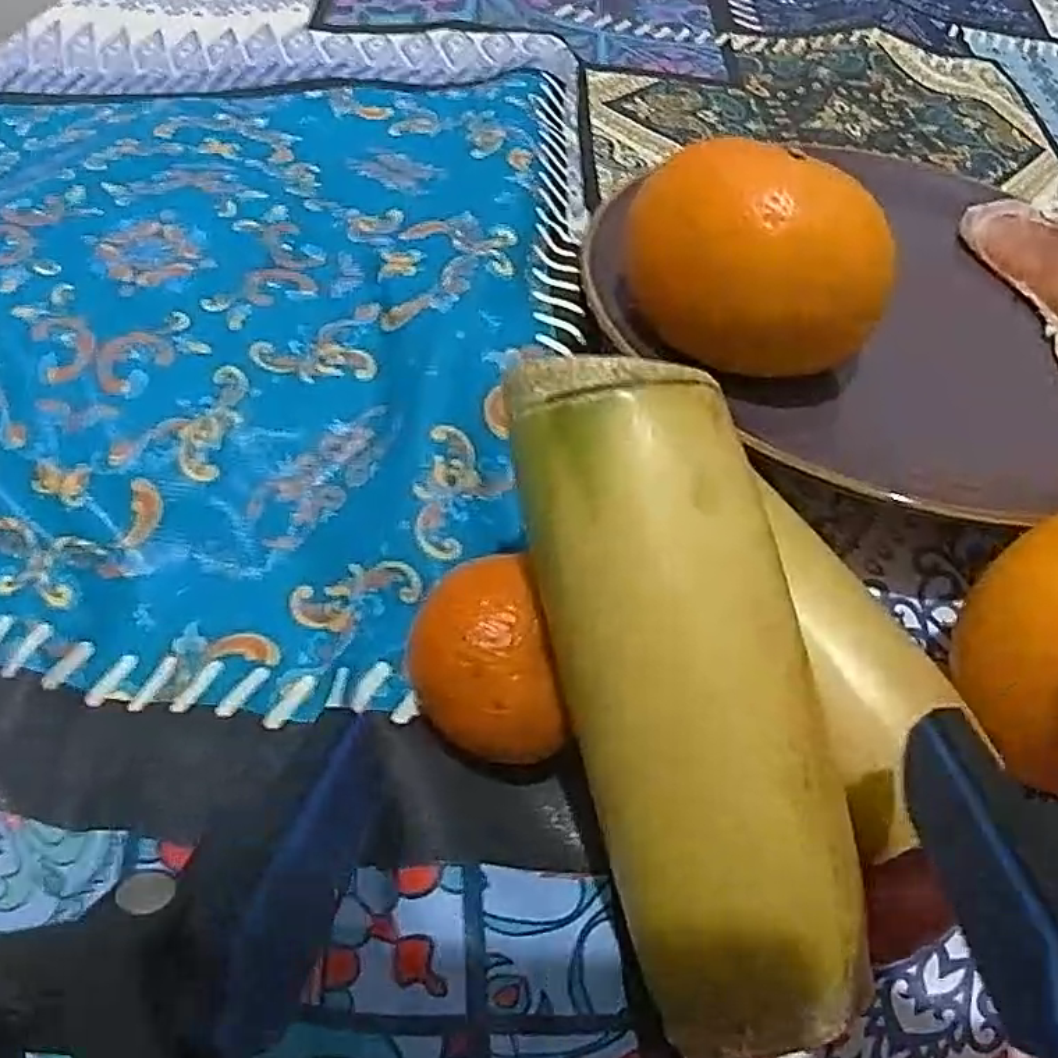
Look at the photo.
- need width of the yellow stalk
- 36 mm wide.
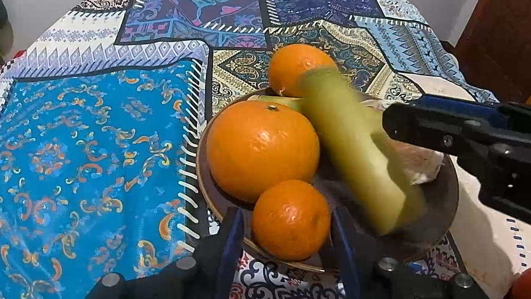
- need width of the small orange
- 34 mm wide.
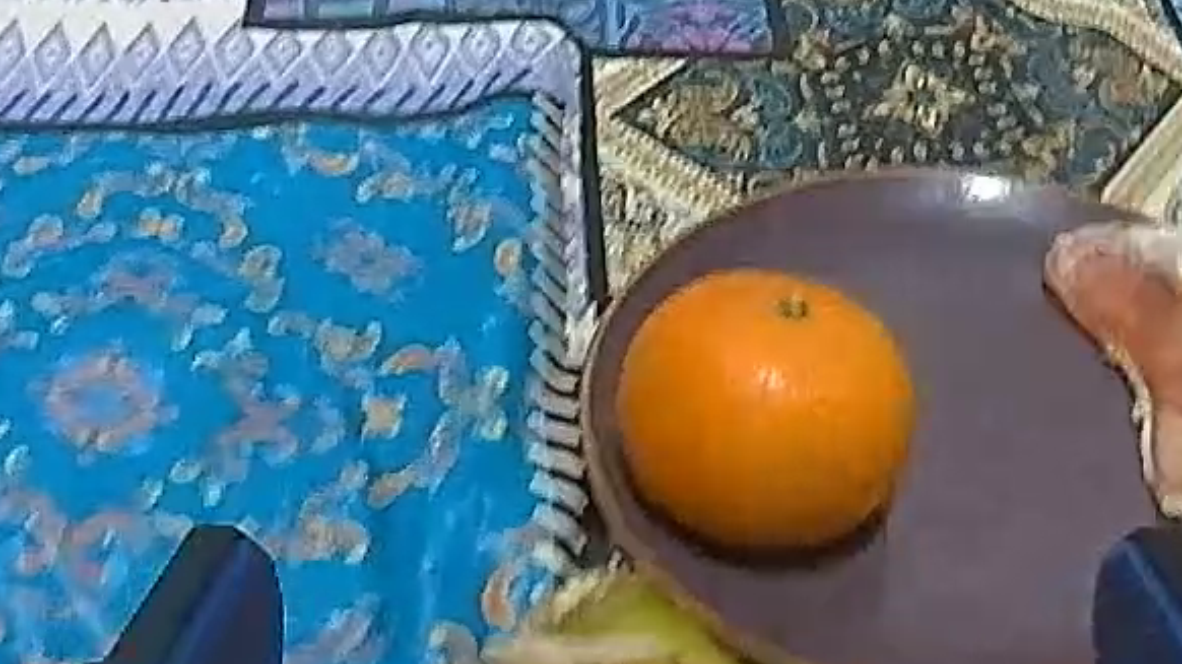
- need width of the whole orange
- 66 mm wide.
